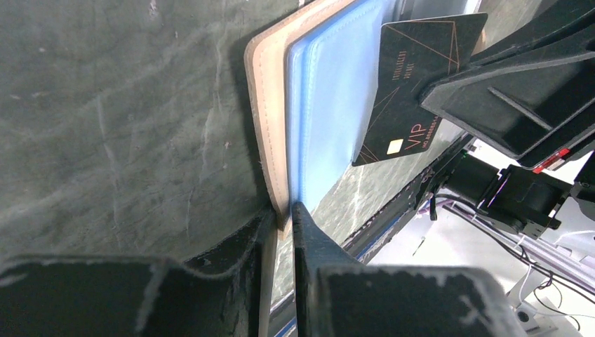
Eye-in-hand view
The gripper needs to line up with the black card; what side-to-side move does that take (inches)? Answer in a sentence.
Answer: Lining my fingers up with the black card takes a sideways move of 2.6 inches to the right.
How much farther forward along the gripper's pointing direction is the black card than the fingertips (inches)? Answer in a sentence.
Answer: In the gripper's forward direction, the gap from the tips to the black card measures 2.0 inches.
